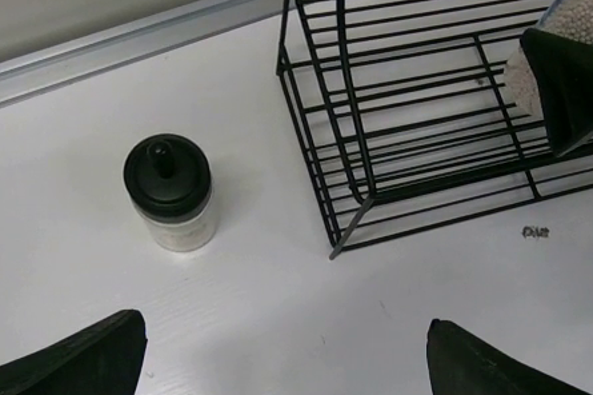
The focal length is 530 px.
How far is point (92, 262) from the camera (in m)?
0.463
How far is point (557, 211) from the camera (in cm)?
52.5
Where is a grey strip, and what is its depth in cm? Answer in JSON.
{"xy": [79, 55], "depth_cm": 51.2}
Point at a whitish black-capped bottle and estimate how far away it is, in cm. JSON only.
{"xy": [173, 195], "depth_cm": 37.2}
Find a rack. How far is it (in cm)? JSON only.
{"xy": [411, 103], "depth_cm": 52.9}
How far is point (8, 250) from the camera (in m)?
0.456
